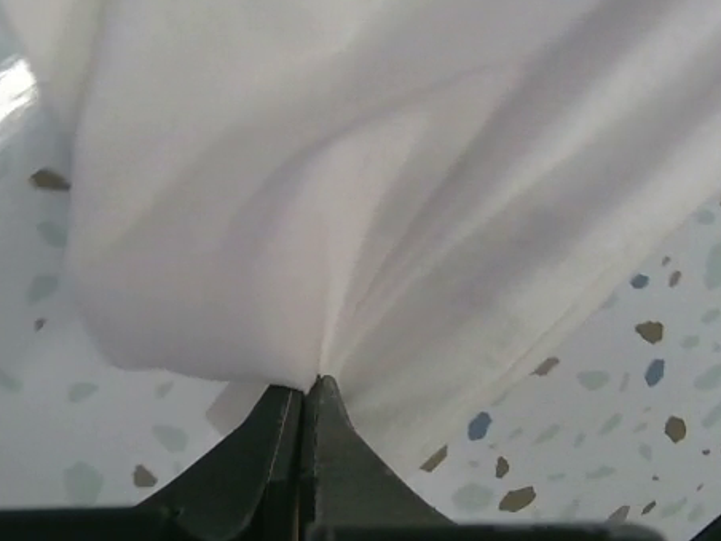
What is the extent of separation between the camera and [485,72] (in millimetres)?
228

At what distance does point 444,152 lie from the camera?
0.23 meters

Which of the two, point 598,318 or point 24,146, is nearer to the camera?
point 24,146

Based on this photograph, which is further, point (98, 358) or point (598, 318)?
point (598, 318)

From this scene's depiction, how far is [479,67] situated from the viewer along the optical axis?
22.7 cm

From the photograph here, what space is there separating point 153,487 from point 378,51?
0.19 m

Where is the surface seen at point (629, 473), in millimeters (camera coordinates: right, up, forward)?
(148, -112, 344)

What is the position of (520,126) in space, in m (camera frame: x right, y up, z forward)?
(0.058, 0.052, 0.229)

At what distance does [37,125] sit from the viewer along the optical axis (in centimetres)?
19.6

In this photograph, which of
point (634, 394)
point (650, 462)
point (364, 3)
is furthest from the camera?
point (650, 462)

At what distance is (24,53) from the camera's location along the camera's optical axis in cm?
18.8

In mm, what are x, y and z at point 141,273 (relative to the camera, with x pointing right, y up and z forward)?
(-77, -1, 216)

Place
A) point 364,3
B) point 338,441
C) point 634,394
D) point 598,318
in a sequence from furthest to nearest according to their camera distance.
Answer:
point 634,394, point 598,318, point 364,3, point 338,441

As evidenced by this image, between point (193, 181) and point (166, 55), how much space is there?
4.1cm

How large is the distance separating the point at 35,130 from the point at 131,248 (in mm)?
48

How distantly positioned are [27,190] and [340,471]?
0.17 m

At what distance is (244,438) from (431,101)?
0.522ft

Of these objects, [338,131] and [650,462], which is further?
[650,462]

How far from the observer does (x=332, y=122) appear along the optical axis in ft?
0.71

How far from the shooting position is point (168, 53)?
19.6cm

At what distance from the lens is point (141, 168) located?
205mm

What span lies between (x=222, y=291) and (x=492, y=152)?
109 mm

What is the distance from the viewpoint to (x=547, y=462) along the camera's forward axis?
12.65 inches
